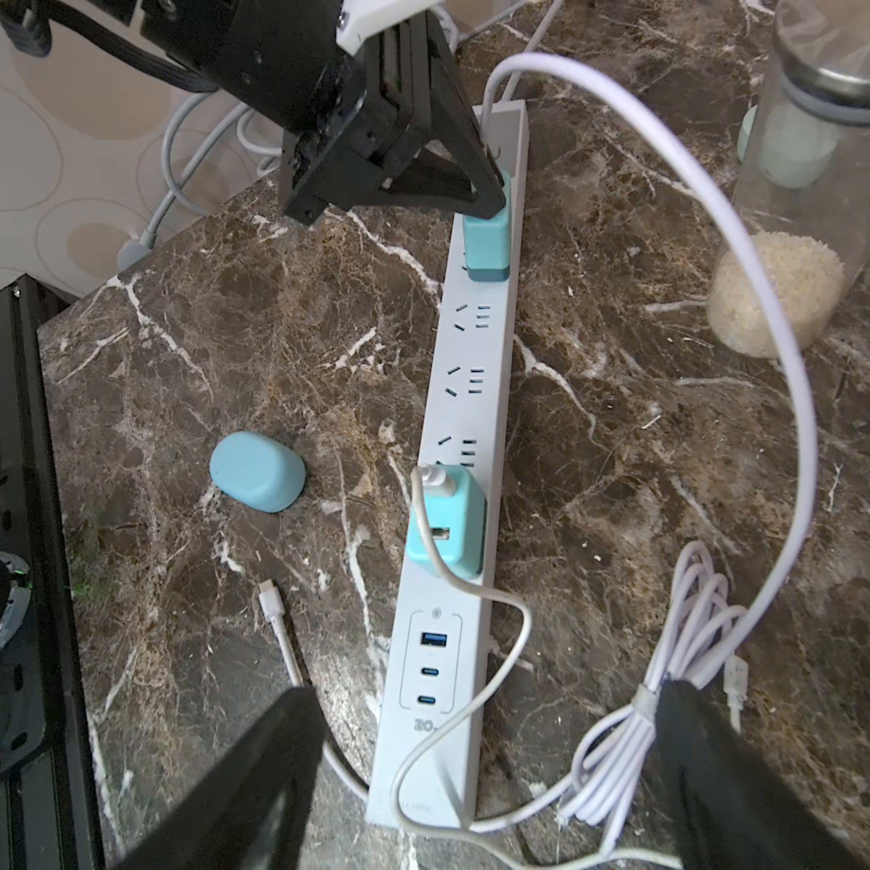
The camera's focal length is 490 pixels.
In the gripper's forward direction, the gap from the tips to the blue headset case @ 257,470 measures 19.1 centimeters.
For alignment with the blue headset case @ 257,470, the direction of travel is left.
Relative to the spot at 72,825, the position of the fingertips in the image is higher.
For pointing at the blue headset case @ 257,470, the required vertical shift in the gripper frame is down.
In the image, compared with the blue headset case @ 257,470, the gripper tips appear lower.
